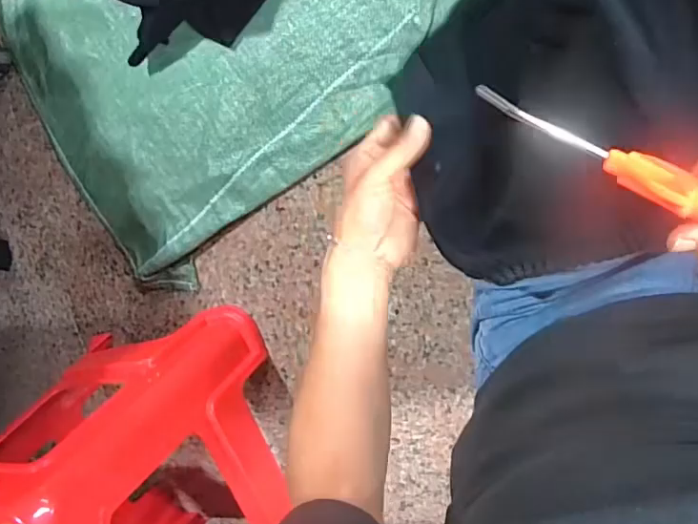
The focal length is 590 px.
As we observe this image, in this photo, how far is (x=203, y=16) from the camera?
30.44 inches

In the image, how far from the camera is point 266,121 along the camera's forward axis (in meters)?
0.823

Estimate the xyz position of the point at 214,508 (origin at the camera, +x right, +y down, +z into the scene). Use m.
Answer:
(-0.284, 0.485, 1.071)

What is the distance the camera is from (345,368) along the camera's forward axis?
431 millimetres

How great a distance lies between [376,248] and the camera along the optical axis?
45.0cm

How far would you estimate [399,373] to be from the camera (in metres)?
0.856

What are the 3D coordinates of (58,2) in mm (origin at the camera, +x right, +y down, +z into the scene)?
(-544, -421, 880)

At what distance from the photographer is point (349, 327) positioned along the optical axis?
0.436 m

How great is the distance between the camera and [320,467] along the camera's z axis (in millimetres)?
407

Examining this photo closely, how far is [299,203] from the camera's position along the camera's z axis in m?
0.844

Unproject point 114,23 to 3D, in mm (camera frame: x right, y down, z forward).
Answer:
(-408, -366, 859)

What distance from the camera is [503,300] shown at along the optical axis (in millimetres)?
425
